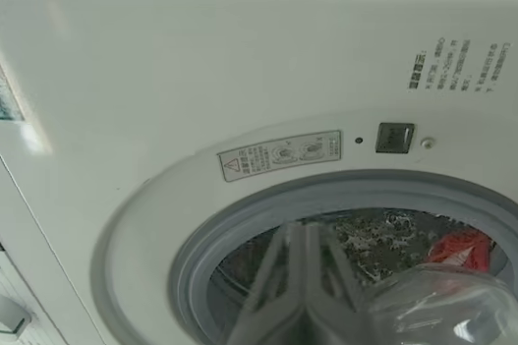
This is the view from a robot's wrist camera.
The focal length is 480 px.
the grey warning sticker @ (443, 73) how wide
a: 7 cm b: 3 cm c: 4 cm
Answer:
b
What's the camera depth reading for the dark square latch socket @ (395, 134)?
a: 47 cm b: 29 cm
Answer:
b
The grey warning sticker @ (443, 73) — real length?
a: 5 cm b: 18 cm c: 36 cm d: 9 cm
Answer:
a
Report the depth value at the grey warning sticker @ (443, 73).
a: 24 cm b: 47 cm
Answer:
a
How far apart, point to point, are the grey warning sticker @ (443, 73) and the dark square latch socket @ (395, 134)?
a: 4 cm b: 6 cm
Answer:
b
